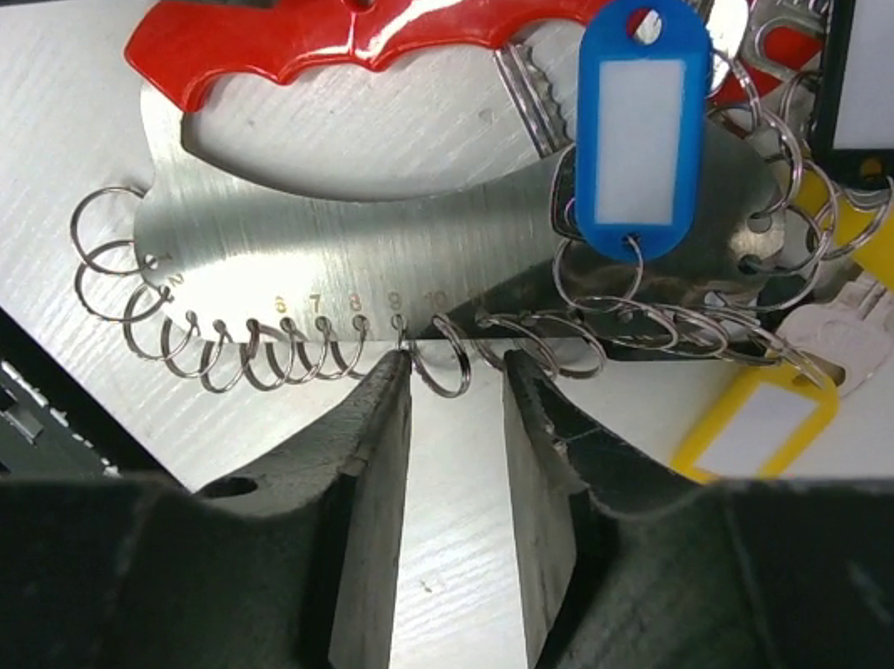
### To push the yellow tag at (772,412) off the farther of the photo's left and right edges, which side of it do I poke, left or right?
right

### Compared with the yellow tag at (772,412), does the blue-tagged key at (642,94) have more room between it and the photo's bottom edge?
yes

